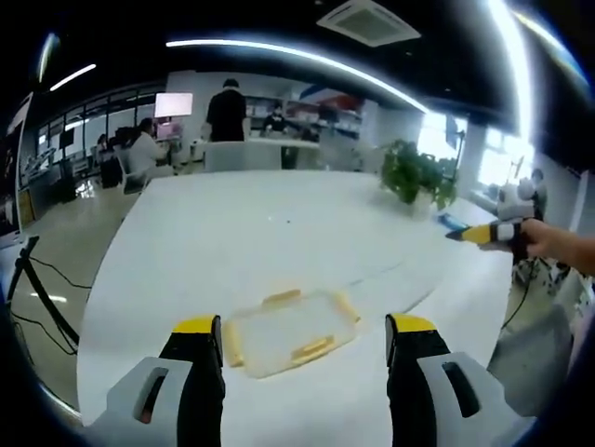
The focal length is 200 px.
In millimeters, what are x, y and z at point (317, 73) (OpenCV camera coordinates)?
(363, -3774, 3908)

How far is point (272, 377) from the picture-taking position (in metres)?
0.18

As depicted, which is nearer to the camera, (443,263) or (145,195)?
(443,263)

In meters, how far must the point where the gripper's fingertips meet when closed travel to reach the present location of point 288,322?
0.17

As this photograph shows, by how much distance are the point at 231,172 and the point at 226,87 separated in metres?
1.68

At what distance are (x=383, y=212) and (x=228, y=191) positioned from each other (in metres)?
0.60

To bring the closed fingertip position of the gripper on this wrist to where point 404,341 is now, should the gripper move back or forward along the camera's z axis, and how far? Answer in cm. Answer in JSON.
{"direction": "back", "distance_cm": 5.3}

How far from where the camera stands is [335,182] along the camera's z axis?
1.02m

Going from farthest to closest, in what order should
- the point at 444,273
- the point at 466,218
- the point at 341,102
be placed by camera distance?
the point at 341,102 > the point at 466,218 > the point at 444,273

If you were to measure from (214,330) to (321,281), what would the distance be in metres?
0.29

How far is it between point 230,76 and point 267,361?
5260 millimetres

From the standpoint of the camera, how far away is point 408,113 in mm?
4487

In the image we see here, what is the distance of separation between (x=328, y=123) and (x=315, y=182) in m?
4.78

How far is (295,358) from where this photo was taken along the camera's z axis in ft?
0.65

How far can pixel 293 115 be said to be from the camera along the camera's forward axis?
4.64 metres

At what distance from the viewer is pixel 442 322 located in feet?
0.88

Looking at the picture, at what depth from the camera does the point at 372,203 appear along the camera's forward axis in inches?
31.42

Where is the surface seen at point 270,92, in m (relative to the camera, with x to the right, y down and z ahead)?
(-0.829, -3.286, 4.140)

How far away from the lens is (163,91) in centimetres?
302.5

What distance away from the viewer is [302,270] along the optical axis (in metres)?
0.38

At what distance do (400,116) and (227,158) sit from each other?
571.8 centimetres

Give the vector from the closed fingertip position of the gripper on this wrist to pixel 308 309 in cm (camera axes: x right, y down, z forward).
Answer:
(1.1, 8.4, 16.6)

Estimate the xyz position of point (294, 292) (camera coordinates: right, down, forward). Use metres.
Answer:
(-0.013, 0.104, 0.284)

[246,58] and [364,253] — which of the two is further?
[246,58]

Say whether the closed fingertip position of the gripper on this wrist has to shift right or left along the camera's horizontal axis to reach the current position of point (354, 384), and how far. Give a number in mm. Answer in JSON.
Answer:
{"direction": "right", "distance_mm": 68}

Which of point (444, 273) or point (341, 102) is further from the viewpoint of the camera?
point (341, 102)

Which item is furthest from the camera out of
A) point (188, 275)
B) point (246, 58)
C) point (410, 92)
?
point (410, 92)
